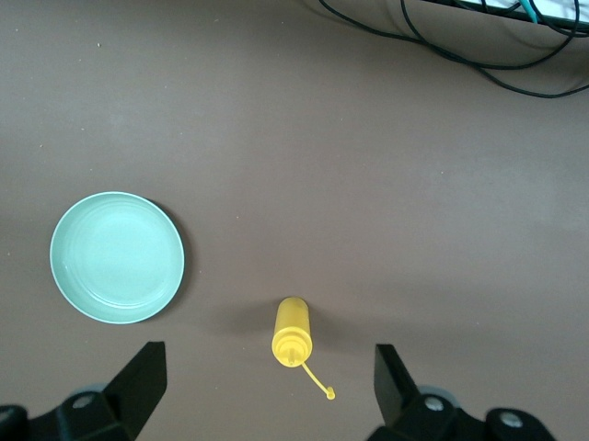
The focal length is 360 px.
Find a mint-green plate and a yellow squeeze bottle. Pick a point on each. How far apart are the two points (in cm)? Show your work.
Mint-green plate: pixel (117, 252), depth ≈ 54.0 cm
Yellow squeeze bottle: pixel (291, 342), depth ≈ 41.1 cm
Difference across the image ≈ 28.3 cm
Depth difference = 54.0 − 41.1 = 12.9 cm
Straight-line distance = √(difference across the image² + depth difference²) = √(28.3² + 12.9²) = 31.1 cm
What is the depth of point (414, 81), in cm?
52.7
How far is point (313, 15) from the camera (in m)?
0.52
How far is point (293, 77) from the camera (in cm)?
52.6
